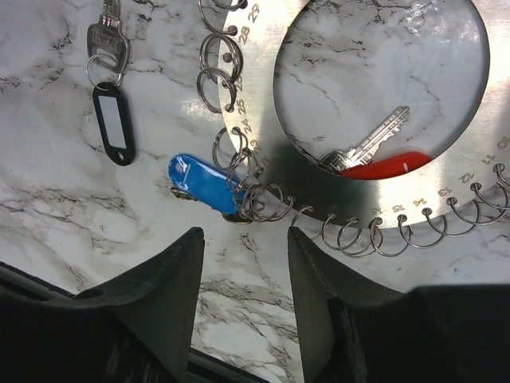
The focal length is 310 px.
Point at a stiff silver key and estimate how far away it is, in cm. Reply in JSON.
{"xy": [337, 161], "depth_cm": 15.5}
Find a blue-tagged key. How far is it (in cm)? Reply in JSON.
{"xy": [199, 179], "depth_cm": 17.8}
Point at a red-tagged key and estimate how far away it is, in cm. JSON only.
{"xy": [397, 165], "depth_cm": 14.7}
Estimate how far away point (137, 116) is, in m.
0.176
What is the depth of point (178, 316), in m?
0.102
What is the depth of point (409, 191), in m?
0.149
